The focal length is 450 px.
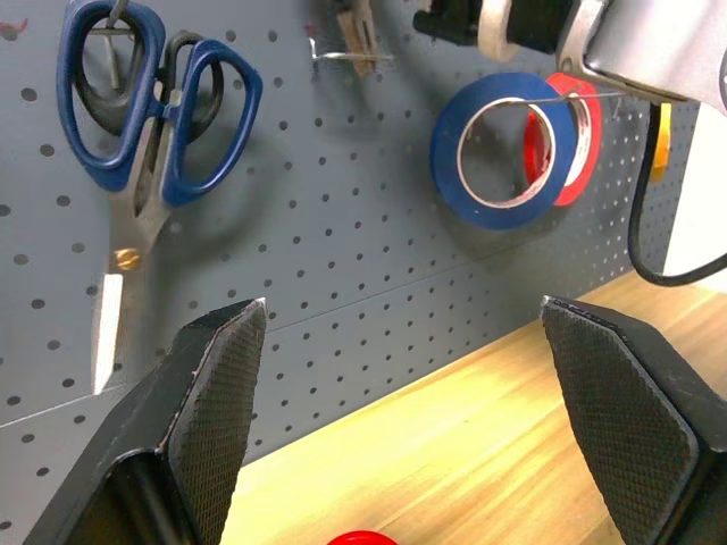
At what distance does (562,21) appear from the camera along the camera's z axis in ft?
0.62

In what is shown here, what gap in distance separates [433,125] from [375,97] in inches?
2.26

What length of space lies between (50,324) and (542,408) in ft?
1.15

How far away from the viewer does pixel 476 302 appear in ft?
1.43

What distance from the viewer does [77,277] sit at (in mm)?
235

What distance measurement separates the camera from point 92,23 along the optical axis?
17.7 centimetres

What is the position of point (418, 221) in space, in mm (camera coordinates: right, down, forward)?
(46, -43, 361)

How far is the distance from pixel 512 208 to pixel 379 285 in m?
0.12

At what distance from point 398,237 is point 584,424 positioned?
274 millimetres

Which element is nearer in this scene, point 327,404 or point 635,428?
point 635,428

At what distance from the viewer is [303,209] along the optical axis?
0.977 feet

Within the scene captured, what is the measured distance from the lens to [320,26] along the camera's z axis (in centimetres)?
26.4

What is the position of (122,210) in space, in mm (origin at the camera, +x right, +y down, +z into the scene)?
(-111, -30, 205)

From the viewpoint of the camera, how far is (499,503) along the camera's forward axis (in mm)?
290

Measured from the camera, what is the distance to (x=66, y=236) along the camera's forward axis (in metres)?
0.23

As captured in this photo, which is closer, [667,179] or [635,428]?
[635,428]

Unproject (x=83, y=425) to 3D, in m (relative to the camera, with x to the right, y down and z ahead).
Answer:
(-0.166, 0.090, 0.264)

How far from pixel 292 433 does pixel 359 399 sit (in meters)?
0.07

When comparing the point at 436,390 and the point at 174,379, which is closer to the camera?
the point at 174,379

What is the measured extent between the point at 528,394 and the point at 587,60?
0.919 ft

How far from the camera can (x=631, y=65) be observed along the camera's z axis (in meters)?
0.17

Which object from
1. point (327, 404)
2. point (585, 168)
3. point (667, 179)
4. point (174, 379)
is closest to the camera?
point (174, 379)

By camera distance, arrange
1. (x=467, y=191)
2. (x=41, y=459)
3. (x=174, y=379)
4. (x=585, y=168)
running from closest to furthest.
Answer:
(x=174, y=379)
(x=41, y=459)
(x=467, y=191)
(x=585, y=168)
